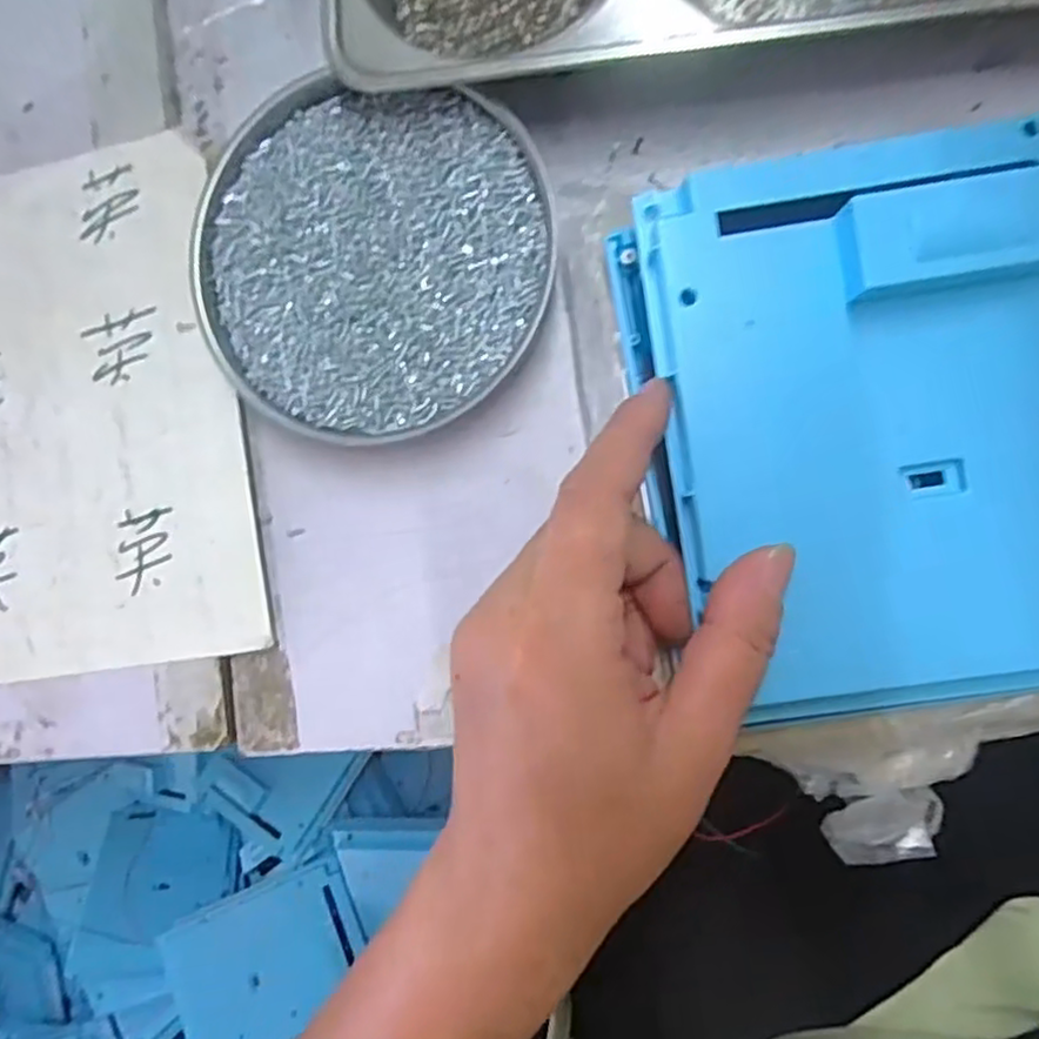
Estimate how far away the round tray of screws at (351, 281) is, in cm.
29.4
